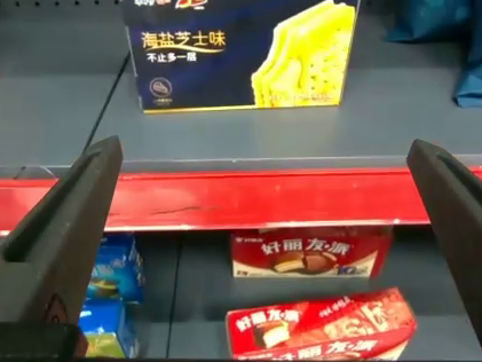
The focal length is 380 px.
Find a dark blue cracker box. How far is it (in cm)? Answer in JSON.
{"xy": [237, 32], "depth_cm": 27.4}
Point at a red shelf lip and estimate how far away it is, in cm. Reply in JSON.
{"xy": [255, 198], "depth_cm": 26.7}
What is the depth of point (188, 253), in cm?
69.1
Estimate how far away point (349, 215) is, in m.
0.273
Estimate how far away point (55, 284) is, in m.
0.076
